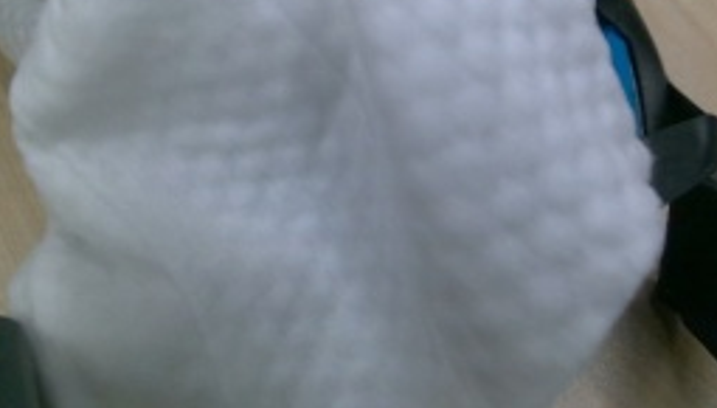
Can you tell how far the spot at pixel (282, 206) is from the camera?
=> 2.8 inches
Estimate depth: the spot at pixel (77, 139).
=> 3.0 inches
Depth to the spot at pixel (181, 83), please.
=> 2.7 inches
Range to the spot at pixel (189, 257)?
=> 2.8 inches
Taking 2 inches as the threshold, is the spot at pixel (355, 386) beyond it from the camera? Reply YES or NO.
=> YES
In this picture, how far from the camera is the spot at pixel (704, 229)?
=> 3.0 inches
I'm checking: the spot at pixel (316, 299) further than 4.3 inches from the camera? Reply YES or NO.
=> NO
